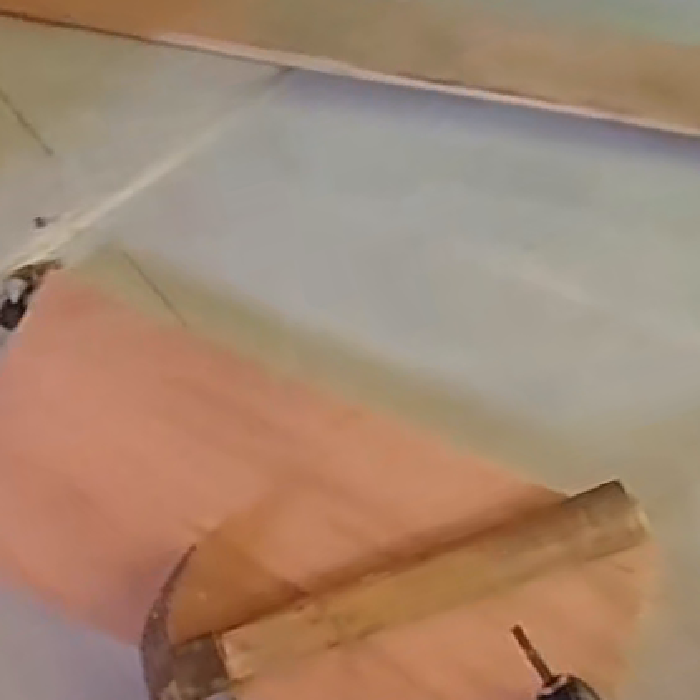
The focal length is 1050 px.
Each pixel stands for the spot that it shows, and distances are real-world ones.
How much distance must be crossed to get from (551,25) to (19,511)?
1.728 ft

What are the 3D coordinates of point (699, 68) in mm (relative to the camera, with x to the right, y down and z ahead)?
(259, -213, 803)

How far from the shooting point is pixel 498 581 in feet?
2.160

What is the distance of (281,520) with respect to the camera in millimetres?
666

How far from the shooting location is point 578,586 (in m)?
0.670

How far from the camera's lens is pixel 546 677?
63.5 centimetres

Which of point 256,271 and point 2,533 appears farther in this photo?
point 256,271

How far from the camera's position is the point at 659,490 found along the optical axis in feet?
2.353

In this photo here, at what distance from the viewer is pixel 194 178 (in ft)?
2.481

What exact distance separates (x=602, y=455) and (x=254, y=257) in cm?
27.1

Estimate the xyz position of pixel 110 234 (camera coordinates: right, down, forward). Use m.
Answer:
(-0.175, -0.084, 0.742)

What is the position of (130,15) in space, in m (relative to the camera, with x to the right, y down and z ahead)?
(-0.167, -0.254, 0.761)

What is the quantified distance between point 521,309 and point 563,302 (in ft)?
0.092

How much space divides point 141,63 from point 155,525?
0.338 meters

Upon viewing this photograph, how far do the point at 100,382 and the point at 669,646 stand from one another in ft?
1.321

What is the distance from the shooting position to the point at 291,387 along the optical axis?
69.7 cm

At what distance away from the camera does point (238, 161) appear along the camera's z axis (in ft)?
2.485

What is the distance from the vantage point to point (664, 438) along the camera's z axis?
72.3 centimetres

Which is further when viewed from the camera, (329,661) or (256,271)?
(256,271)

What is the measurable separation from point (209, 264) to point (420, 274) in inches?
5.96
